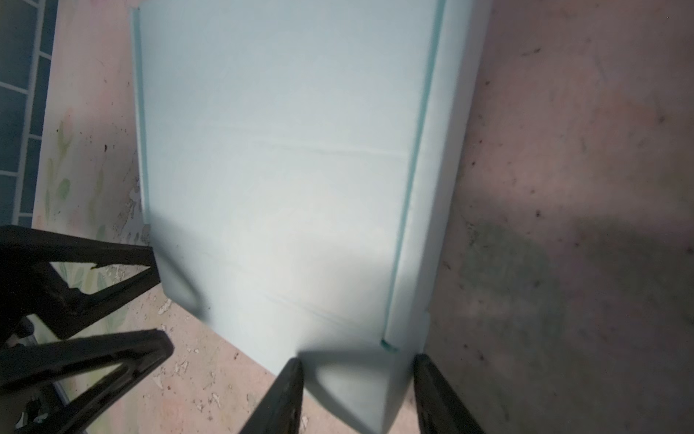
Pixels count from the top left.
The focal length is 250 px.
Q: Range to the box at (281, 168)? [inches] A rough figure will do. Leave out the unit.
A: 3
Q: What distance is pixel (593, 415) from the camera at? [inches] A rough figure will do. Leave out the unit.
A: 3
Q: which is nearer, pixel (453, 264) or pixel (218, 387)
A: pixel (453, 264)
Q: Which lies at a shorter distance from the camera: pixel (156, 230) or pixel (308, 26)?
A: pixel (308, 26)
Q: Need depth of pixel (588, 40) from the camera. [inches] A rough figure will do. Leave out the unit.
A: 3
